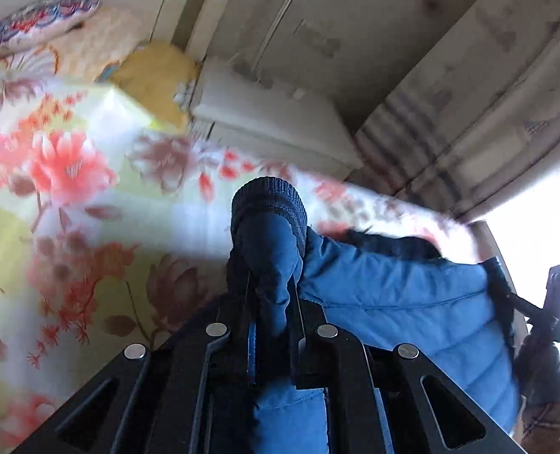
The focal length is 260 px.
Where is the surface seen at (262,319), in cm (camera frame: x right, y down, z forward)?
(-0.7, 3.6, 9.7)

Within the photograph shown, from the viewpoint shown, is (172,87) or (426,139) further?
(426,139)

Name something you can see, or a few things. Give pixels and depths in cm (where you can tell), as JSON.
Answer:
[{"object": "flowered bed", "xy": [34, 207]}, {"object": "blue jacket", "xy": [401, 300], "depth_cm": 21.1}]

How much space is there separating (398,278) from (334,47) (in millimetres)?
888

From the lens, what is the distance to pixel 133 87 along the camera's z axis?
19.06 inches

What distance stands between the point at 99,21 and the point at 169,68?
0.27m

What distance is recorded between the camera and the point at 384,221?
13.90 inches

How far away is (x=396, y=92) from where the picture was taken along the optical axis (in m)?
0.72

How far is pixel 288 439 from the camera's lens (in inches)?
4.42

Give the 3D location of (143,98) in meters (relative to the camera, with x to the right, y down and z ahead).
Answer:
(-0.307, -0.289, 0.482)

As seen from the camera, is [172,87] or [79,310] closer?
[79,310]

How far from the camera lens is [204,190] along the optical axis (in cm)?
23.1

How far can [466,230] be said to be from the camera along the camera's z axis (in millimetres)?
540

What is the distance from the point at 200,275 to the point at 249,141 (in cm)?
50.9

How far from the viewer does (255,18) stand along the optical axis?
2.122 ft

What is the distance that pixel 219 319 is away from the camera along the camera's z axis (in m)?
0.09

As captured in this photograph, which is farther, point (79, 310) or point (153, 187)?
point (153, 187)

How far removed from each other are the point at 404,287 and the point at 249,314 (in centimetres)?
18.5
